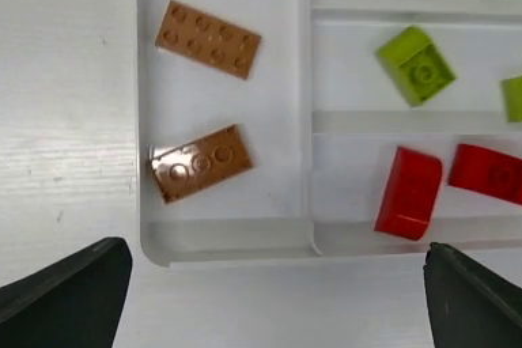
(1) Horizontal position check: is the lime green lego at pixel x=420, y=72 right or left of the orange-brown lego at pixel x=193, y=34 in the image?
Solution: Right.
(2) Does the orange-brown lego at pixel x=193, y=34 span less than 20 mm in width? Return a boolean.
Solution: False
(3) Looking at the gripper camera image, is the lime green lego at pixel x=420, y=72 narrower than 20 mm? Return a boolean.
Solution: False
